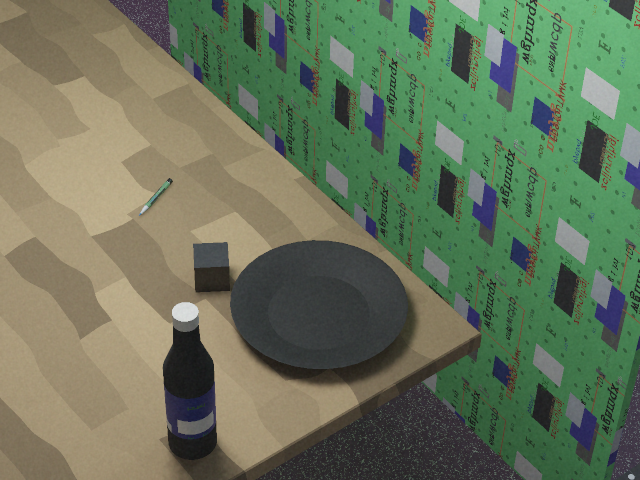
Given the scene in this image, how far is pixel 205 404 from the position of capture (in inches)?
70.04

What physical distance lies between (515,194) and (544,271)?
0.14 meters

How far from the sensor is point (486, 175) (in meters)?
2.45

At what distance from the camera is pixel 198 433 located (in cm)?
180.8

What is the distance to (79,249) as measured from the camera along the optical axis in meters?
2.10

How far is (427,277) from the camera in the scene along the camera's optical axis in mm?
2743

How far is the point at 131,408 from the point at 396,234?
38.46 inches

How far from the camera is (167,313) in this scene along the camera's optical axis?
2015 mm

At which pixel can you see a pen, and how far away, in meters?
[156,195], 2.171 meters

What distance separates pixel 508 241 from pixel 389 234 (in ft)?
1.18

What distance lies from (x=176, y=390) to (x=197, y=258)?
31.0 centimetres

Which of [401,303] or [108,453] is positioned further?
[401,303]

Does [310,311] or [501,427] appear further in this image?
[501,427]

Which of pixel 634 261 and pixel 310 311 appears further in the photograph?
pixel 634 261

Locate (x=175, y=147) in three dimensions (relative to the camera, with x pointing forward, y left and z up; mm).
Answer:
(2261, 217, 139)

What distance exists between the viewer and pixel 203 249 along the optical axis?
2.04m

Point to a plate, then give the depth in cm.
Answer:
(319, 304), 202.8 cm

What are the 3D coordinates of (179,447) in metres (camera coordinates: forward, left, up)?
(1.828, 0.170, -0.251)

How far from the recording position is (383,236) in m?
2.81
